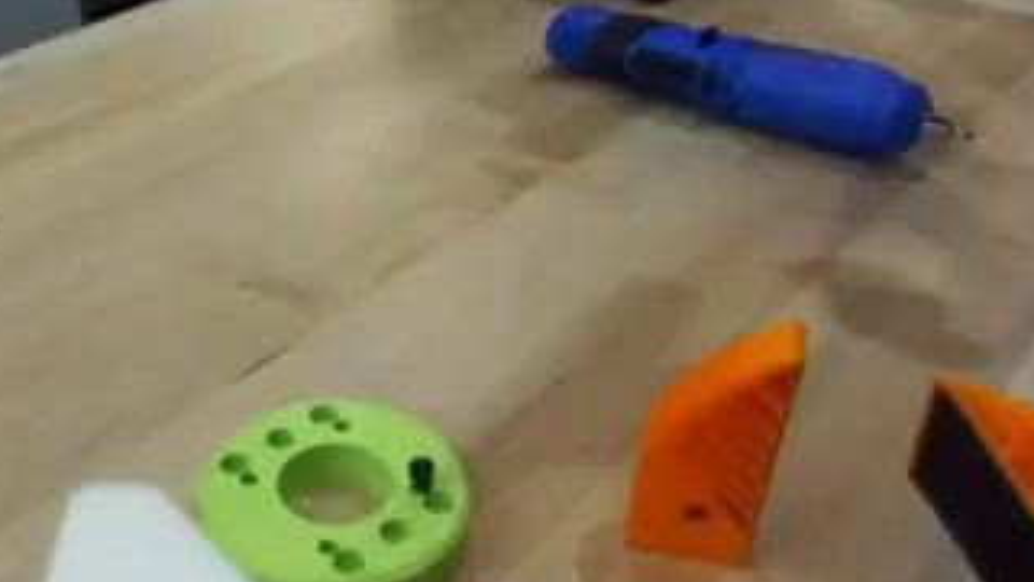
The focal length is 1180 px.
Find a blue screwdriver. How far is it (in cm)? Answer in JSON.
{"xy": [832, 101], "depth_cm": 58.8}
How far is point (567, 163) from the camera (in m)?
0.601
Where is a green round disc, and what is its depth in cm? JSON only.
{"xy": [337, 518], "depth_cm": 39.5}
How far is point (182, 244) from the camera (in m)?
0.534
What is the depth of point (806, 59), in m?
0.600
